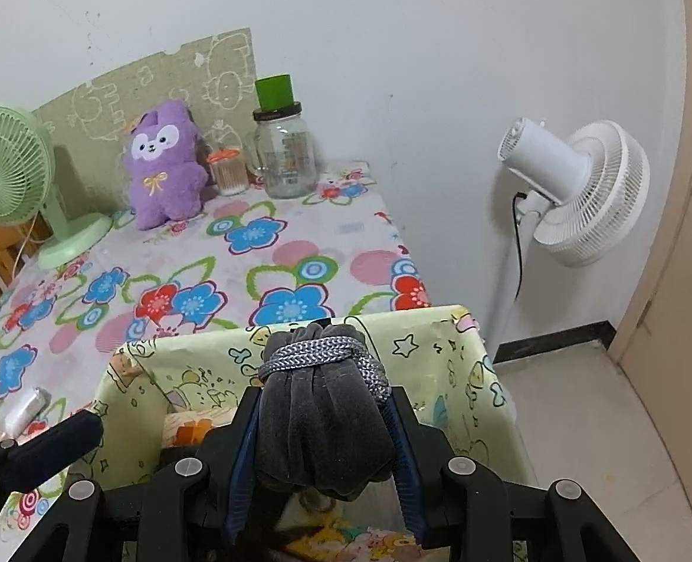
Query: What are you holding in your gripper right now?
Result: A dark grey drawstring pouch
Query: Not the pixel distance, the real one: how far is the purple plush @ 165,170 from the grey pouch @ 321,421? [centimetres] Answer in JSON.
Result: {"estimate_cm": 52.9}
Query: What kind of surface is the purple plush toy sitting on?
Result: A table with a floral cover
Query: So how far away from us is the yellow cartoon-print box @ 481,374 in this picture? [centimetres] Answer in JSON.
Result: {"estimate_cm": 14.4}
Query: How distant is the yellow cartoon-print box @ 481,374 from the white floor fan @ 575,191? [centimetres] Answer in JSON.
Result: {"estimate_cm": 52.8}
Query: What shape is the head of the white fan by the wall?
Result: Round
